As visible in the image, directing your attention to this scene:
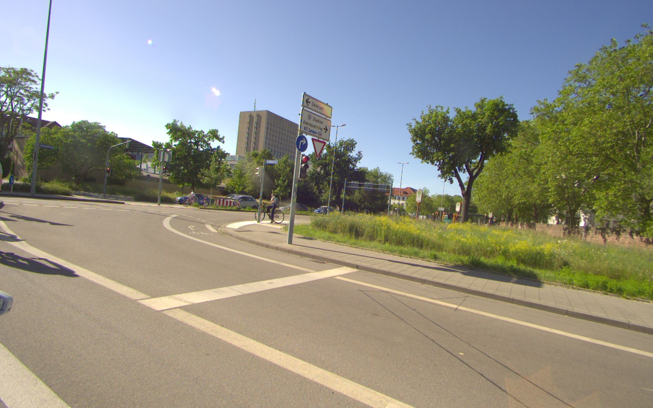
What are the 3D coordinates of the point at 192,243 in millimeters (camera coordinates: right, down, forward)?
(-4218, 928, 10473)

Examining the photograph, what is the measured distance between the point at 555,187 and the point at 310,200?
52.1 m

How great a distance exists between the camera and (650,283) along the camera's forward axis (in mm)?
9903

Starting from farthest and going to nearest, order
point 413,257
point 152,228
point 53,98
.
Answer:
1. point 53,98
2. point 152,228
3. point 413,257

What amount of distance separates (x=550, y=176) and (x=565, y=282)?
2935 cm

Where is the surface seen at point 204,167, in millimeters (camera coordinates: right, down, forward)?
(-18729, -6740, 50853)

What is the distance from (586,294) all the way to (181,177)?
166 feet

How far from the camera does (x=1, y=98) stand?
172ft

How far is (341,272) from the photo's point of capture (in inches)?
348

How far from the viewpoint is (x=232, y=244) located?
37.3 ft

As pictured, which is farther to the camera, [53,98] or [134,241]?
[53,98]

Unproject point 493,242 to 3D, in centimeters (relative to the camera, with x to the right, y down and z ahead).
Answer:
(598, 103, 1213)

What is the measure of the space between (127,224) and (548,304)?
13.9 metres

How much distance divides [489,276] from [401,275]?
301 centimetres

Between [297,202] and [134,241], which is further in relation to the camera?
[297,202]

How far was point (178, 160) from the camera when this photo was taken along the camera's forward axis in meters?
50.8

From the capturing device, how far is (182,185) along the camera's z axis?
5633 cm

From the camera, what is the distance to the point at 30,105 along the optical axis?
5573 cm

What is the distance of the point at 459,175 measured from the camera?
87.6ft

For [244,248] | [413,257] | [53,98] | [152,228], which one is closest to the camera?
[244,248]

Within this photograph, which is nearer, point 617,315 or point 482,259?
point 617,315

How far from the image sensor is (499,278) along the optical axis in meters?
9.83

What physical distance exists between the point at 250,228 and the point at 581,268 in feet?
43.6
